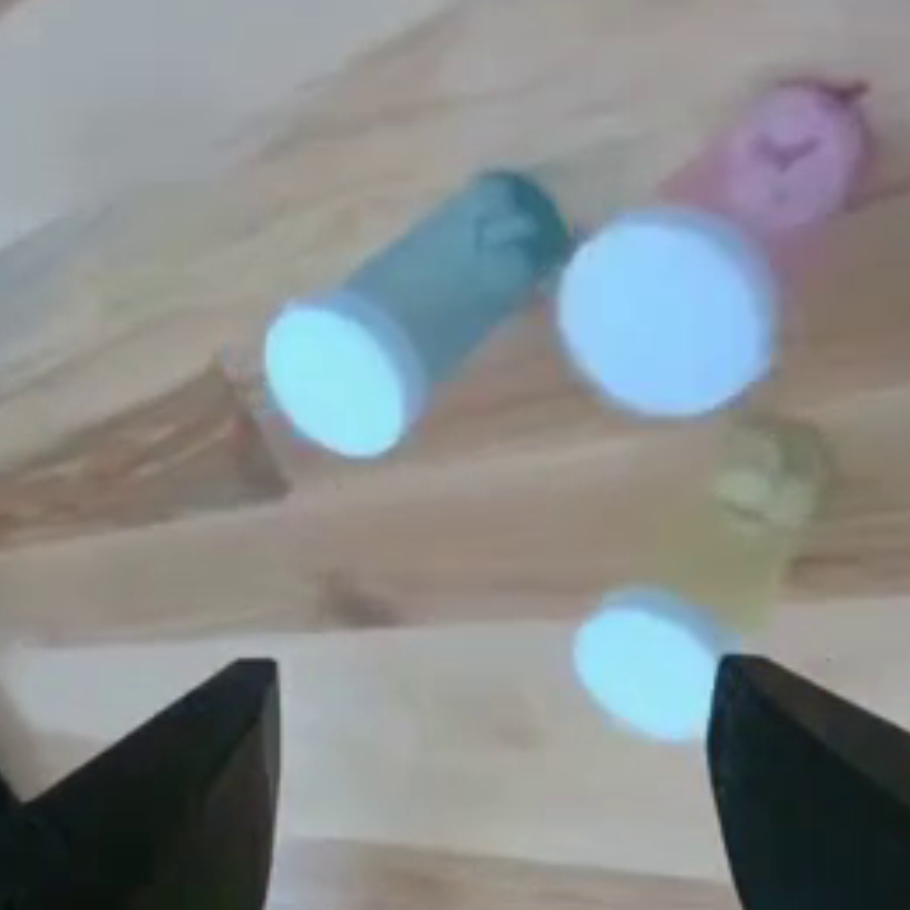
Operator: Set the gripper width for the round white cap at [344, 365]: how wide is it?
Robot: 2.5 cm.
